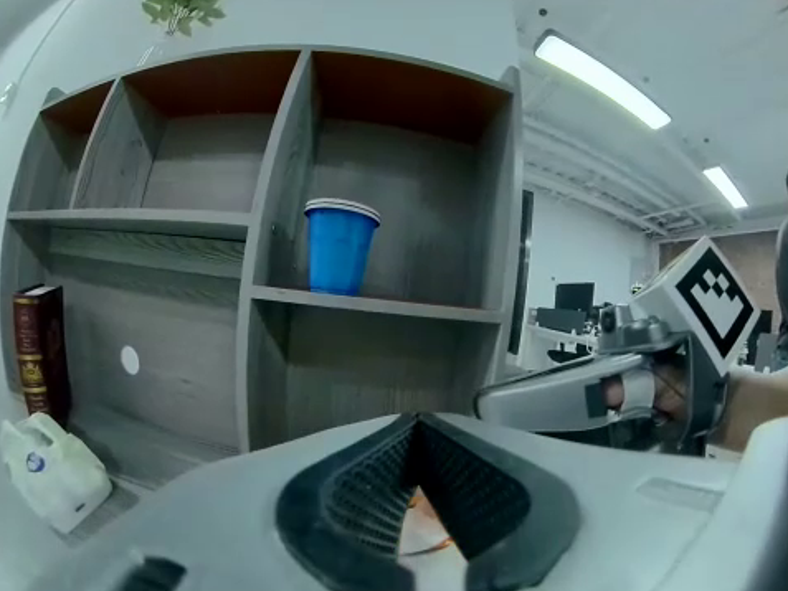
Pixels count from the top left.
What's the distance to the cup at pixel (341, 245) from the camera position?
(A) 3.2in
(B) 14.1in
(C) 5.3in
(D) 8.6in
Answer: (D)
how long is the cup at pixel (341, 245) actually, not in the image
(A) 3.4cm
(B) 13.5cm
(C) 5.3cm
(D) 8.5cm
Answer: (D)
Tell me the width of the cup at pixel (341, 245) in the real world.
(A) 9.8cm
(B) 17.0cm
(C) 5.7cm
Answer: (C)
